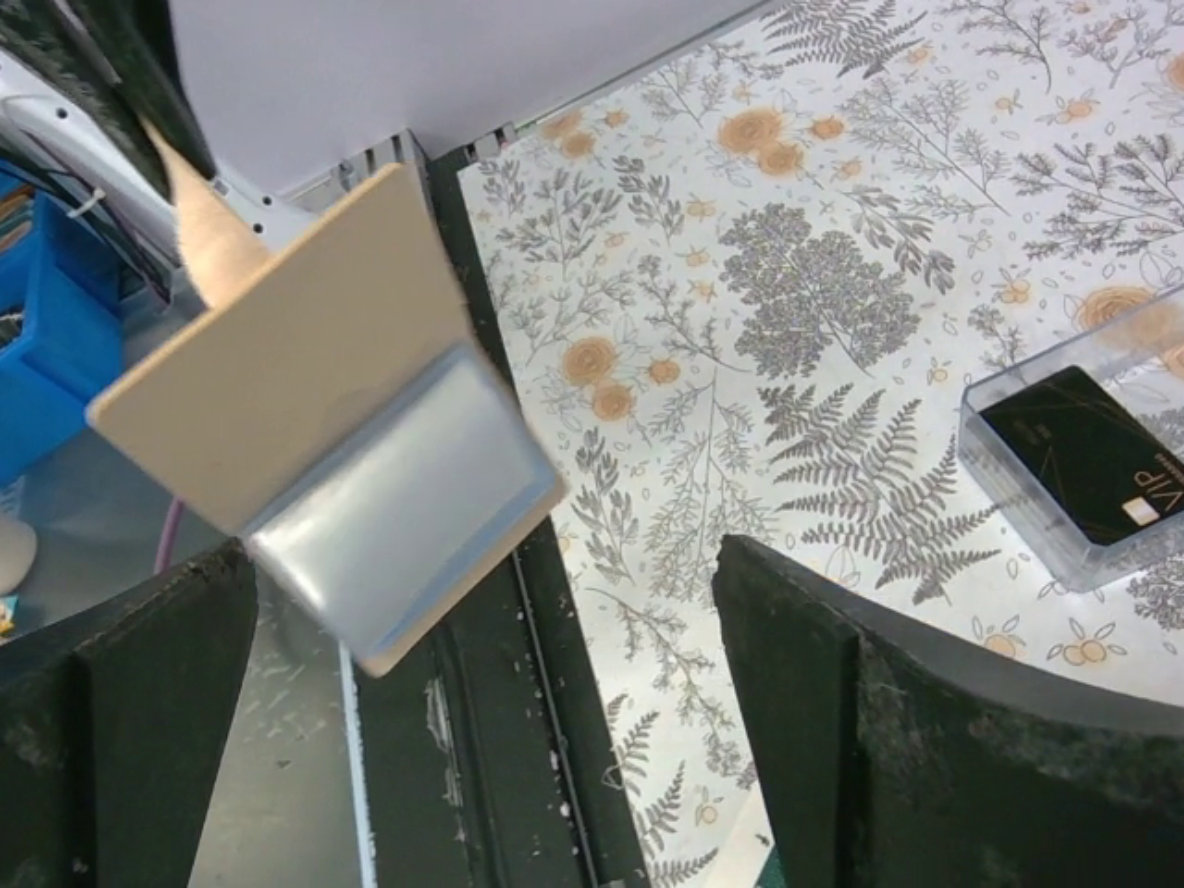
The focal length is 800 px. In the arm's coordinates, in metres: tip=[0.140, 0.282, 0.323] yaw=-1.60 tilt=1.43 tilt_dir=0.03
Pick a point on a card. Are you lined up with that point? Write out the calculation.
Card: at (1116, 480)
Going straight down, the gripper lands at: (749, 792)
Gap right in the picture ≈ 0.186 m
Gap up in the picture ≈ 0.111 m
Picture right, in the arm's axes = (cos(yaw), sin(yaw)) = (cos(-1.60), sin(-1.60)) = (-0.029, -1.000)
Picture up, in the arm's axes = (-sin(yaw), cos(yaw)) = (1.000, -0.029)
Move = gap right × picture right + gap up × picture up = 0.186 × (-0.029, -1.000) + 0.111 × (1.000, -0.029) = (0.106, -0.189) m
New position = tip + move = (0.140, 0.282) + (0.106, -0.189) = (0.246, 0.093) m
Length of the move = √(0.106² + (-0.189)²) = 0.217 m
Lined up (within 0.02 m)? 0.217 ≥ 0.02, so no
